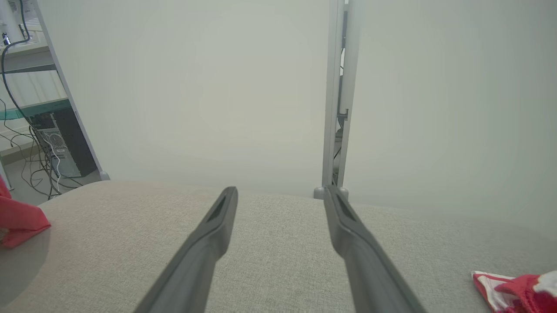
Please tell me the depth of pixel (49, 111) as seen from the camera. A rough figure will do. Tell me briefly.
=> It's 1228 millimeters away.
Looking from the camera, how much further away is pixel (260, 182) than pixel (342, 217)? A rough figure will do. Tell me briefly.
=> Looks like 699 millimeters.
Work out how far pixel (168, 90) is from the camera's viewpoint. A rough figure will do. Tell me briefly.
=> I'd say 706 millimeters.
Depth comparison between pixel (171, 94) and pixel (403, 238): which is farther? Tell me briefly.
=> It would be pixel (171, 94).
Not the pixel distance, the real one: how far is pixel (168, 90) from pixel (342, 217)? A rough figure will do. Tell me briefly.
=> Best guess: 790 millimeters.
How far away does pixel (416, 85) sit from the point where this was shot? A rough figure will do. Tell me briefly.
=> Depth: 536 millimeters.
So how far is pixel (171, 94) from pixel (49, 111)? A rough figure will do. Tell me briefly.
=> Around 1144 millimeters.
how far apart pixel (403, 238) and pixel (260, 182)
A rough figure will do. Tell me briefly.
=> About 526 millimeters.
